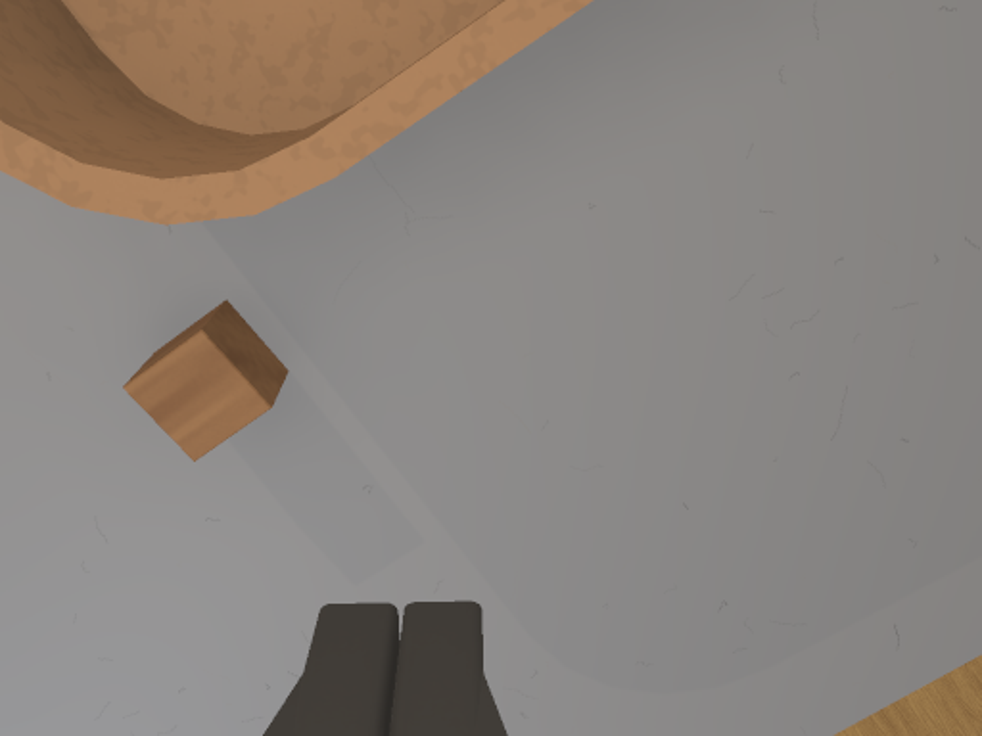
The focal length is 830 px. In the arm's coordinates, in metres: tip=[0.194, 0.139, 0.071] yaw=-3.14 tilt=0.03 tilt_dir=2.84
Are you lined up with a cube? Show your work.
Cube: at (208, 382)
Spot straight below the gripper: (420, 360)
Gap right in the image ≈ -0.044 m
Gap up in the image ≈ 0.005 m, after correcting for the viewing angle (in raw pixels, the point is below the landing spot)
Image right, in the arm's axes = (cos(yaw), sin(yaw)) = (cos(-3.14), sin(-3.14)) = (-1.000, -0.002)
Image up, in the arm's axes = (-sin(yaw), cos(yaw)) = (0.002, -1.000)
Move = gap right × image right + gap up × image up = -0.044 × (-1.000, -0.002) + 0.005 × (0.002, -1.000) = (0.044, -0.005) m
New position = tip + move = (0.194, 0.139) + (0.044, -0.005) = (0.238, 0.134) m
Distance to move = √(0.044² + (-0.005)²) = 0.044 m
Lined up (within 0.02 m)? 0.044 ≥ 0.02, so no
